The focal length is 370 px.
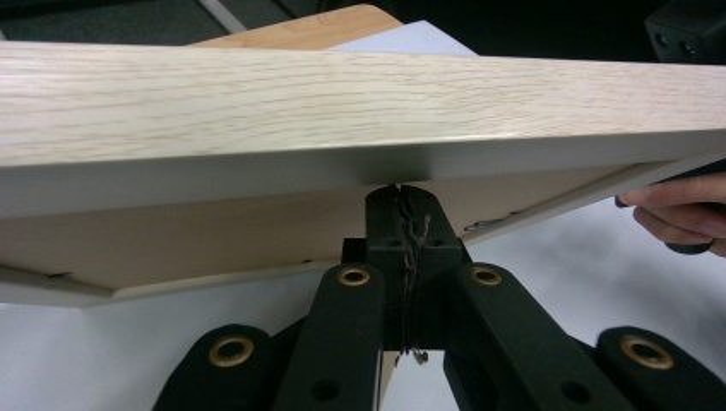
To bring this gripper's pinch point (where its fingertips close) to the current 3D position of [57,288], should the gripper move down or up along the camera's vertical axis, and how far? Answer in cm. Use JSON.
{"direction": "down", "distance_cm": 3.0}

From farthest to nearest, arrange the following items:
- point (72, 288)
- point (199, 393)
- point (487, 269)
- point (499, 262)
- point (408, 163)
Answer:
point (499, 262)
point (72, 288)
point (408, 163)
point (487, 269)
point (199, 393)

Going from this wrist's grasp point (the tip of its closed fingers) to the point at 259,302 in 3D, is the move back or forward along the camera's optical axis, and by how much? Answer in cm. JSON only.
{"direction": "forward", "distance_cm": 11.9}

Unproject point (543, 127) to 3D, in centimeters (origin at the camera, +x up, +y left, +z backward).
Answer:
(2.1, -4.9, -10.0)

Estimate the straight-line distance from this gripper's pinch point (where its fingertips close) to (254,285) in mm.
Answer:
155

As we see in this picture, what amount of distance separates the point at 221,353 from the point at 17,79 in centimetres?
6.6

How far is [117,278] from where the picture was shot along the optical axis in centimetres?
19.2

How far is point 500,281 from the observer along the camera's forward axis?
0.228 ft

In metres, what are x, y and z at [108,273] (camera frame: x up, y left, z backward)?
(-0.033, 0.125, -0.182)

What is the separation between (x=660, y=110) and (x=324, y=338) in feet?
0.406

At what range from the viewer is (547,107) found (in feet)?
0.340

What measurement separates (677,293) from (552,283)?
0.116 meters

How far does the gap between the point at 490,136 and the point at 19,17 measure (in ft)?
6.017

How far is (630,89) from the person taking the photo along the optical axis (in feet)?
0.376

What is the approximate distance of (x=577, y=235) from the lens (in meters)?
0.323

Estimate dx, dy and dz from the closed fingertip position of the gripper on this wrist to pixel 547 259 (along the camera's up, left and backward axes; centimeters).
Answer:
(-3.6, -13.9, -18.5)

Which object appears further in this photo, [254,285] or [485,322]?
[254,285]

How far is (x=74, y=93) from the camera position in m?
0.073

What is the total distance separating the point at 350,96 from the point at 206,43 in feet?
1.334

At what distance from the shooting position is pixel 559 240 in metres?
0.314

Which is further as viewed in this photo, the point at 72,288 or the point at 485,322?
the point at 72,288

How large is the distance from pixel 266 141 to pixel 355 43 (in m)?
0.407

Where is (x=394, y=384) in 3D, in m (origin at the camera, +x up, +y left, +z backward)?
(-0.105, -0.019, -0.219)

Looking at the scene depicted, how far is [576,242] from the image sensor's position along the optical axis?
31.7 cm

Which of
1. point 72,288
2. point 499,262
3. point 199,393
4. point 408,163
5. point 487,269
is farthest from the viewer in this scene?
point 499,262

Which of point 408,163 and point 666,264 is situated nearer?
point 408,163

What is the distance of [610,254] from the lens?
0.316m
